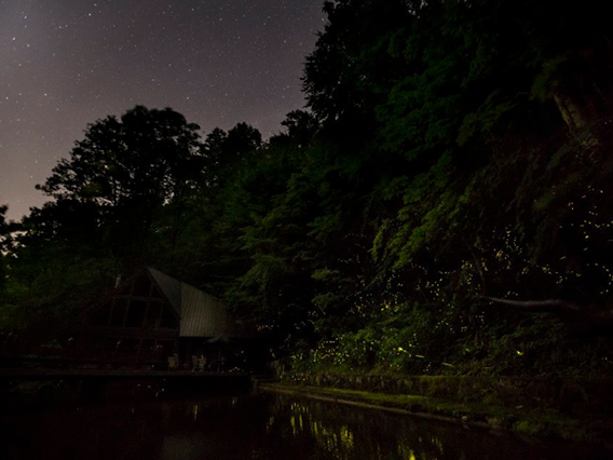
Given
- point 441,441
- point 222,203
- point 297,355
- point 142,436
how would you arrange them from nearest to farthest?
point 441,441 → point 142,436 → point 297,355 → point 222,203

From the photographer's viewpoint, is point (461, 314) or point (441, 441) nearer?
point (441, 441)

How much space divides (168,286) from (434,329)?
902 inches

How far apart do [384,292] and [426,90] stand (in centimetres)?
985

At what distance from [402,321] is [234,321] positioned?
18251 millimetres

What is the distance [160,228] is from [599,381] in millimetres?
42973

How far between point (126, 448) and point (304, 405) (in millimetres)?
6867

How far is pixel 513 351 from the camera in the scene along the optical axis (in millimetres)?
8391

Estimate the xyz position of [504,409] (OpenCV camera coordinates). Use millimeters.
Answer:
(3881, 3519, 6840)

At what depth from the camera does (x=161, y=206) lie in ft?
134

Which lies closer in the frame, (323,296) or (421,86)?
(421,86)

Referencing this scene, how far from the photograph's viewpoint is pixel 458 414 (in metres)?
7.30

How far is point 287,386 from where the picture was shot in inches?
689

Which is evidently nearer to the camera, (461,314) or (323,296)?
(461,314)

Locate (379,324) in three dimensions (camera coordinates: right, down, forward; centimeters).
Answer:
(302, 391, 1450)

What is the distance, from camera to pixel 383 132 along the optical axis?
31.0 feet

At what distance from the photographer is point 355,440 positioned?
5.91 metres

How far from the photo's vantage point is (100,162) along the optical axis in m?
36.5

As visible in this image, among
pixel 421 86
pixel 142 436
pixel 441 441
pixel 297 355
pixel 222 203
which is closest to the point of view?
pixel 441 441

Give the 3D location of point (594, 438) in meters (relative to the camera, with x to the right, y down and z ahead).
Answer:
(4.07, 2.96, 4.94)

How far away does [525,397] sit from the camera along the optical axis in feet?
22.7

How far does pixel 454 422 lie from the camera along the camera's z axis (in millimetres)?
7140

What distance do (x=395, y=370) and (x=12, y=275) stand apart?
33.8 m
